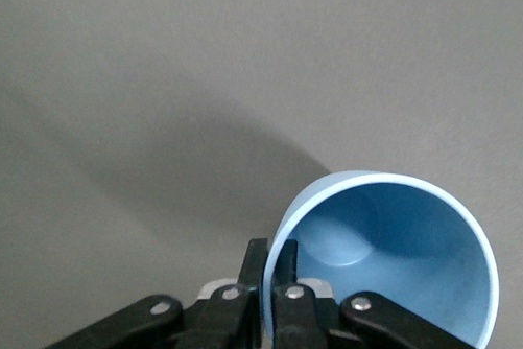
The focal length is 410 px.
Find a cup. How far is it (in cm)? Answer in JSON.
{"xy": [390, 235], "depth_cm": 22.5}
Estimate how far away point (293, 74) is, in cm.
25.0
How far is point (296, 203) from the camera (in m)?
0.17
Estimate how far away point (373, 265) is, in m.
0.23
